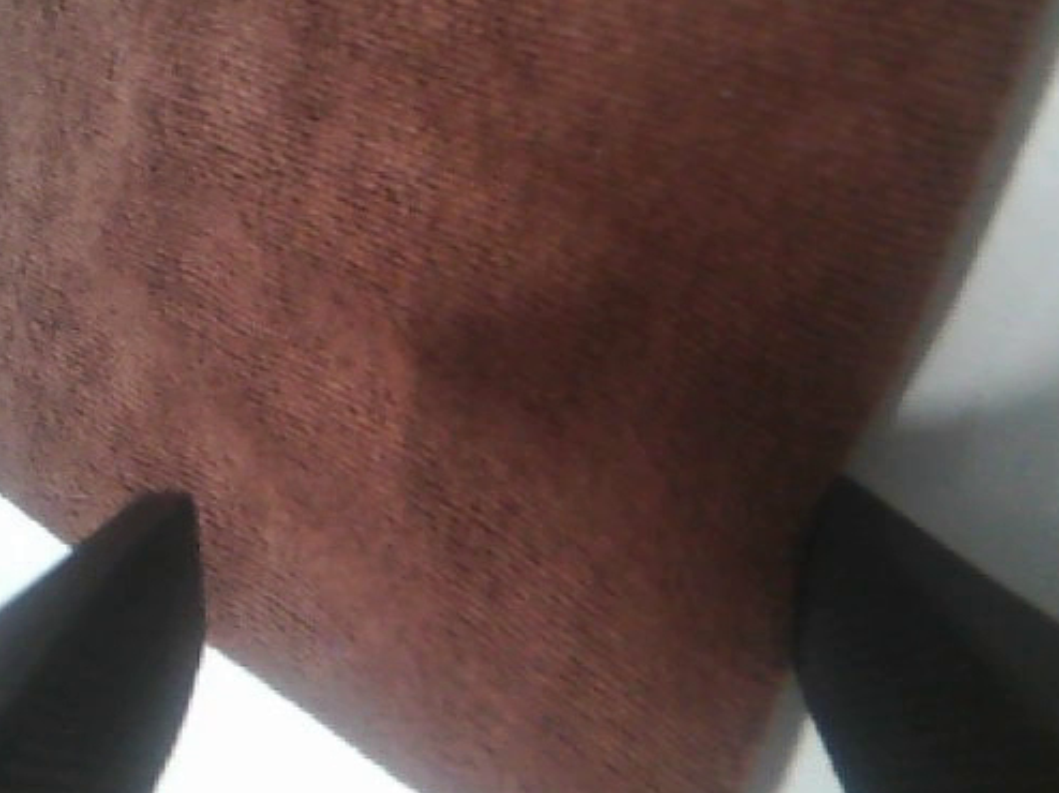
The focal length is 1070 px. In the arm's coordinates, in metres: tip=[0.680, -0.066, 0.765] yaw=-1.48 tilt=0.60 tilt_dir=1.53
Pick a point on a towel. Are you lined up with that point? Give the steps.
Towel: pixel (451, 193)
Spot straight below the gripper: (563, 505)
Error right in the picture ~ -0.018 m
Error up in the picture ~ 0.038 m
Picture right, in the arm's axes = (cos(yaw), sin(yaw)) = (cos(-1.48), sin(-1.48)) = (0.091, -0.996)
Picture up, in the arm's axes = (-sin(yaw), cos(yaw)) = (0.996, 0.091)
Move = error right * picture right + error up * picture up = -0.018 * (0.091, -0.996) + 0.038 * (0.996, 0.091) = (0.036, 0.021) m
Target = tip + move = (0.680, -0.066) + (0.036, 0.021) = (0.716, -0.045) m
Distance to move = sqrt(0.036**2 + 0.021**2) = 0.042 m
Lined up (within 0.02 m)? 0.042 >= 0.02, so no
